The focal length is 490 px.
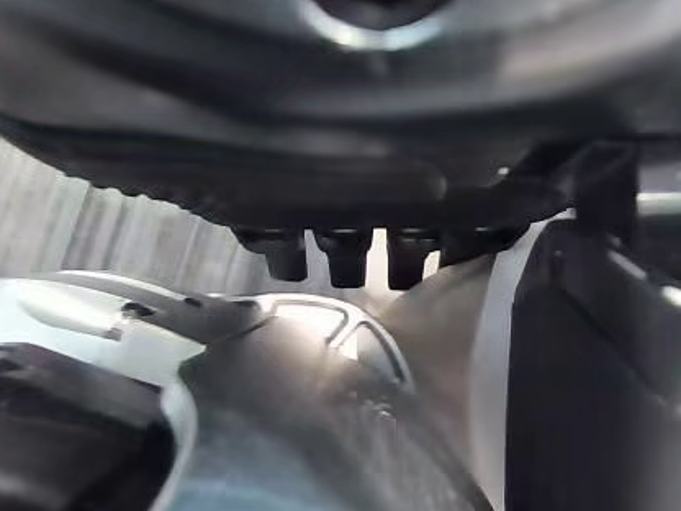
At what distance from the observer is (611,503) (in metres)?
0.04

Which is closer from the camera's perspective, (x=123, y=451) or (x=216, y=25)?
(x=216, y=25)

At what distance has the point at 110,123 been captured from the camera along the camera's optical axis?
2.31 inches

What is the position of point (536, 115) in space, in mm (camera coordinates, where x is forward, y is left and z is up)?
(48, -19, 13)

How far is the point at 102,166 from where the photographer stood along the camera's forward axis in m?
0.07

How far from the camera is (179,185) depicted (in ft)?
0.24

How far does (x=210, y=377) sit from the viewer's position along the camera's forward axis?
0.08 metres

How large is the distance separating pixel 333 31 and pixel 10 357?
7.7cm

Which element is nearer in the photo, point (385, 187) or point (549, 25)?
point (549, 25)

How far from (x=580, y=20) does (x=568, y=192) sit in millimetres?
24

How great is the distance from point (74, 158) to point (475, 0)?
0.169ft

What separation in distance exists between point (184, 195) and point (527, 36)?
5.5cm

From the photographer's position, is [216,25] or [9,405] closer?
[216,25]

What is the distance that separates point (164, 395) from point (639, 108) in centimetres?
7.6

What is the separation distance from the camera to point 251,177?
0.219 feet

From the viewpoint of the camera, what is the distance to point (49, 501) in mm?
55

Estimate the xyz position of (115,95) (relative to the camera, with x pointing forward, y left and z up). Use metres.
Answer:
(0.055, 0.023, 0.016)

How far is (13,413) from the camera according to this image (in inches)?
2.78

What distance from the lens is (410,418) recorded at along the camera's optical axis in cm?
7.8

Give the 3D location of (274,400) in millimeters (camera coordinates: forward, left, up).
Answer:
(73, 10, -22)
